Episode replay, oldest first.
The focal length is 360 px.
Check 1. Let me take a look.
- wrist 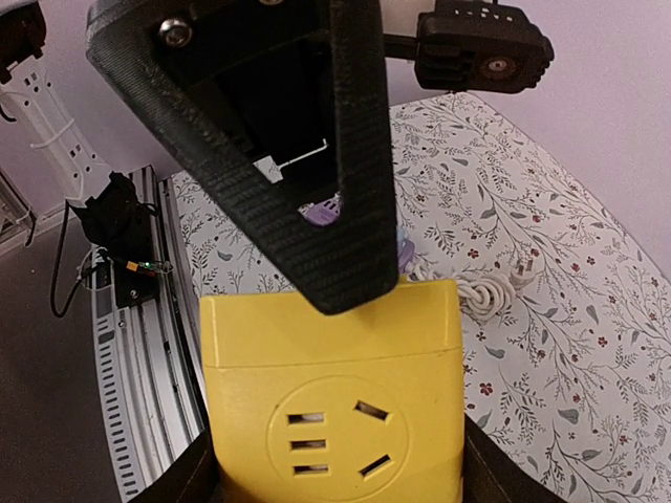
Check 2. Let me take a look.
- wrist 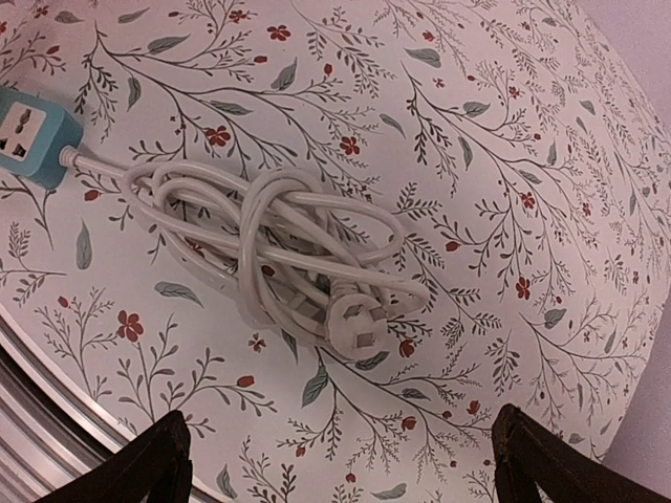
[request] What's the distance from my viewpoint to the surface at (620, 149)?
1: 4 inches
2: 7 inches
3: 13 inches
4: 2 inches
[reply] 3
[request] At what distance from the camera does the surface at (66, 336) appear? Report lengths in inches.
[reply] 7 inches
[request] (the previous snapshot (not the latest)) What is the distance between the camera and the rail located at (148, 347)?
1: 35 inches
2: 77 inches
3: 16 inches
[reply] 3
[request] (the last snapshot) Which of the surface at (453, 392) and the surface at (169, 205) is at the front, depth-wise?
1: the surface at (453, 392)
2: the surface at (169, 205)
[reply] 2
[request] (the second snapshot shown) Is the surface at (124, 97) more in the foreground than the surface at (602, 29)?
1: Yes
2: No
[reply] 1
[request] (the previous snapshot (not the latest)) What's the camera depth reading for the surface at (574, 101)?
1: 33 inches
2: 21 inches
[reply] 2
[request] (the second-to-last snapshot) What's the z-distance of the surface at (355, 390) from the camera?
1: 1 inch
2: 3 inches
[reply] 2
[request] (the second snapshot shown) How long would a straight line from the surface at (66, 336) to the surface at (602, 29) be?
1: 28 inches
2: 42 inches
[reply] 1
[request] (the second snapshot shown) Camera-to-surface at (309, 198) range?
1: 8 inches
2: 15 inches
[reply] 1
